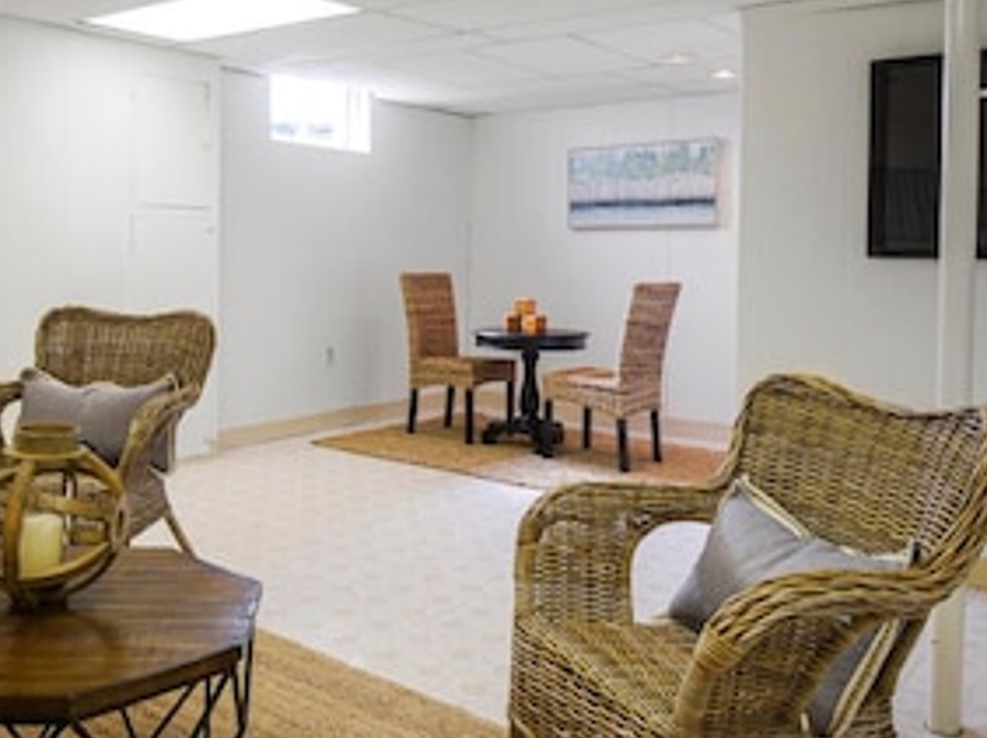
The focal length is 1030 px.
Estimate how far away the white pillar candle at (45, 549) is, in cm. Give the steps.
Opposite edges: (42, 511), (42, 578)
Physical span ≈ 13.0 cm
Span in the image = 578 − 511 = 67 px
Distance = focal length × physical span ÷ span in the image = 1030 × 13.0 ÷ 67 = 199.9 cm
